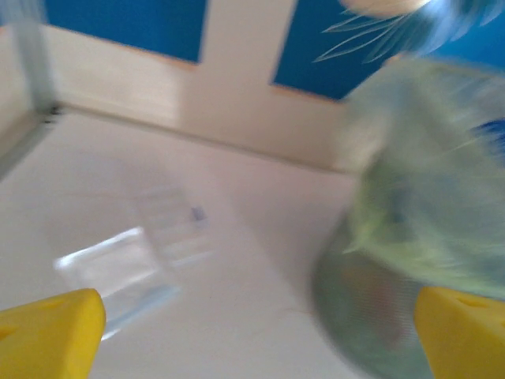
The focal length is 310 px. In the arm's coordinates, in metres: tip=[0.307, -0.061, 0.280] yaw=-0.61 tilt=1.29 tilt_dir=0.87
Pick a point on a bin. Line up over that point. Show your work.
Bin: at (418, 238)
Spot straight below the gripper: below the picture
Error right in the picture ≈ 0.128 m
Error up in the picture ≈ 0.087 m
Picture right, in the arm's axes = (cos(yaw), sin(yaw)) = (cos(-0.61), sin(-0.61)) = (0.820, -0.573)
Picture up, in the arm's axes = (-sin(yaw), cos(yaw)) = (0.573, 0.820)
Move = error right × picture right + error up × picture up = 0.128 × (0.820, -0.573) + 0.087 × (0.573, 0.820) = (0.155, -0.002) m
Target = tip + move = (0.307, -0.061) + (0.155, -0.002) = (0.462, -0.063) m
Length of the move = √(0.155² + (-0.002)²) = 0.155 m
Lined up before the move (within 0.02 m)? 0.155 ≥ 0.02, so no
